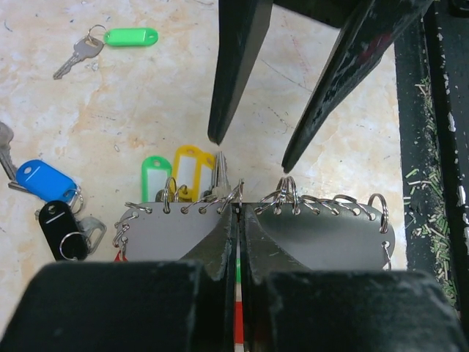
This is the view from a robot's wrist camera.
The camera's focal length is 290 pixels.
For the green key @ <118, 37> to be kept by the crop, which half of the frame should be trimmed off, right or left?
(a) left (b) right
b
When the wrist drifts left in the image from above the green key @ <118, 37>, is it going away from or toward the blue key @ <45, 181>?
(a) away from (b) toward
b
